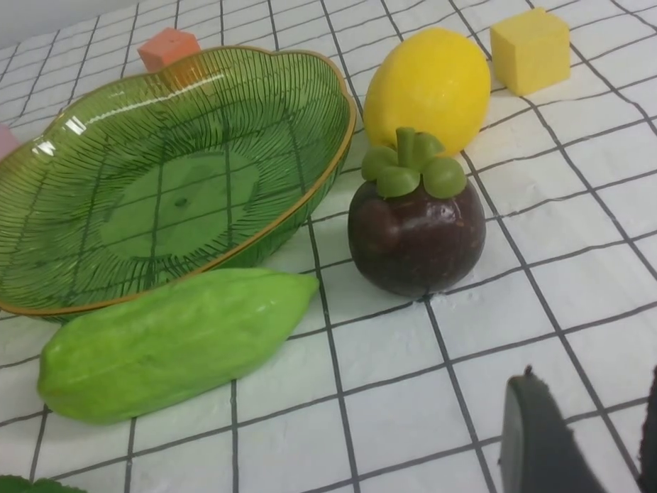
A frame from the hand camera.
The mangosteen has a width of six centimetres.
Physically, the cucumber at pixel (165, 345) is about thirteen centimetres in length.
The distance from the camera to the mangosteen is twenty-six centimetres.
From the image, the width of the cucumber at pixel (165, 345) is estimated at five centimetres.
